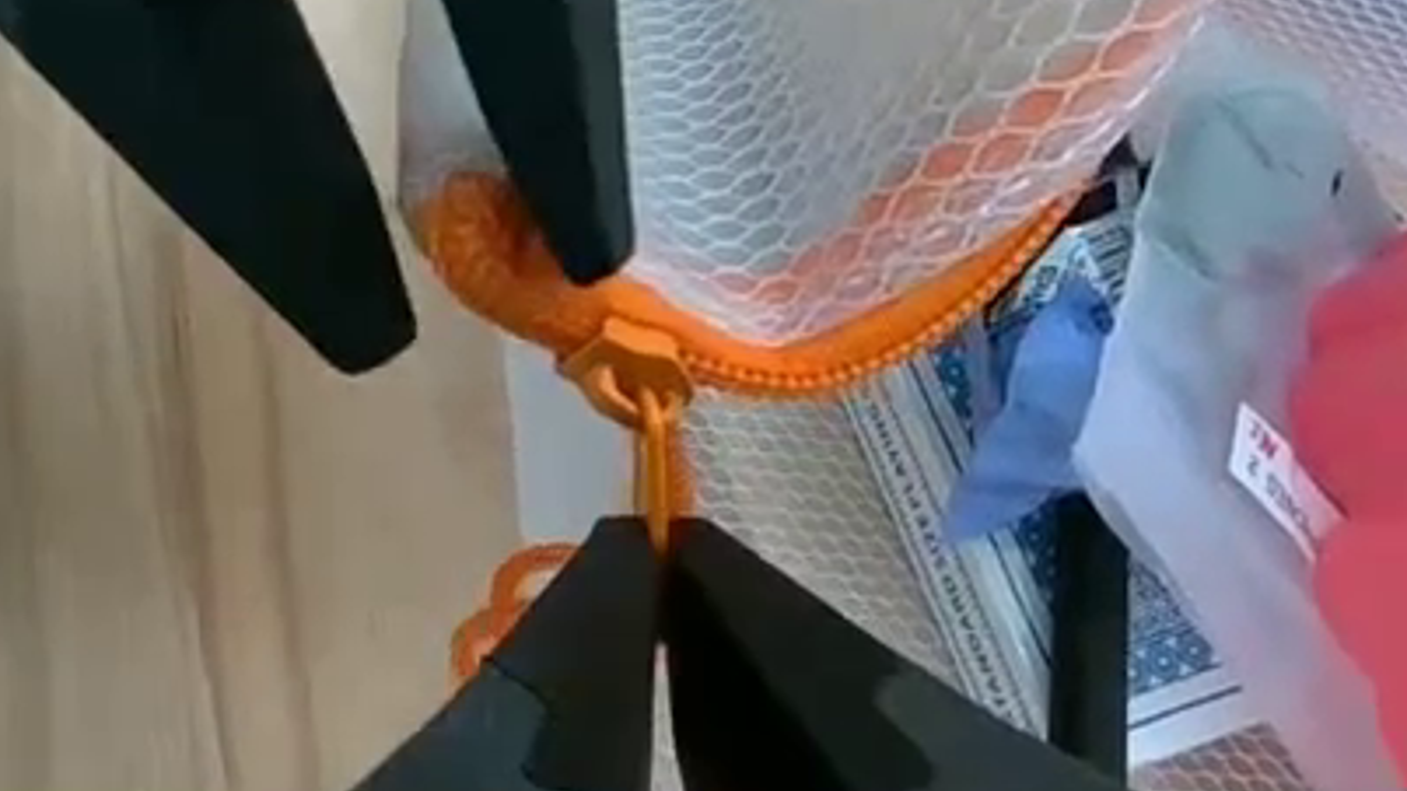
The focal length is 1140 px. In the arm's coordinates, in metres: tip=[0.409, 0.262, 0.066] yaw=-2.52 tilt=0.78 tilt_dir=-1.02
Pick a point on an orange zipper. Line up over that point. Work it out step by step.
Orange zipper: at (827, 351)
Spot straight below the gripper: (580, 670)
Gap right in the image ≈ 0.015 m
Gap up in the image ≈ 0.015 m
Image right, in the arm's axes = (cos(yaw), sin(yaw)) = (cos(-2.52), sin(-2.52)) = (-0.813, -0.582)
Image up, in the arm's axes = (-sin(yaw), cos(yaw)) = (0.582, -0.813)
Move = gap right × image right + gap up × image up = 0.015 × (-0.813, -0.582) + 0.015 × (0.582, -0.813) = (-0.003, -0.021) m
Target = tip + move = (0.409, 0.262) + (-0.003, -0.021) = (0.406, 0.241) m
Distance to move = √((-0.003)² + (-0.021)²) = 0.021 m
Lined up before moving (within 0.02 m)? 0.021 ≥ 0.02, so no
